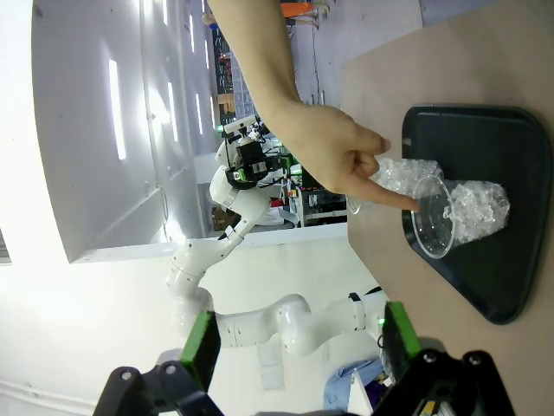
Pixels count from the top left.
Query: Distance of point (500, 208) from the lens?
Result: 0.293m
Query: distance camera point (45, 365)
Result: 1.483m
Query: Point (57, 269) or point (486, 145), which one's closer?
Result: Point (486, 145)
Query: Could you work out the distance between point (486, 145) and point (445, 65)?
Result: 0.160m
